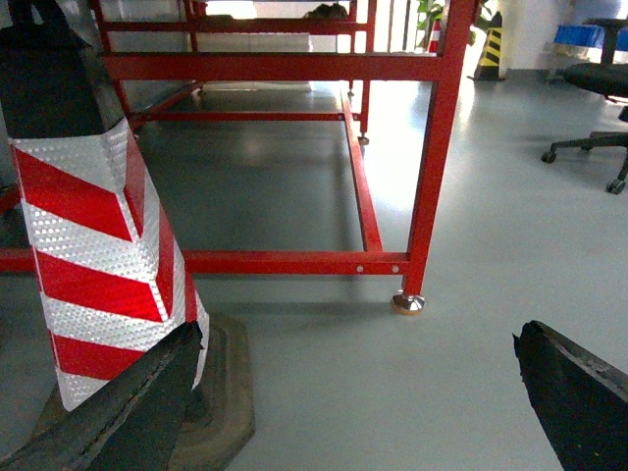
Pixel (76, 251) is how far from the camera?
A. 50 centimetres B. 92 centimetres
A.
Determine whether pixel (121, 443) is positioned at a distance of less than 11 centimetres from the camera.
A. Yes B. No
A.
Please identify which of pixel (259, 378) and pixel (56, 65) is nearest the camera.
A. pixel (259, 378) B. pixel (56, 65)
B.
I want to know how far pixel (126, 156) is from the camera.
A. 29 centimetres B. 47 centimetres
B.
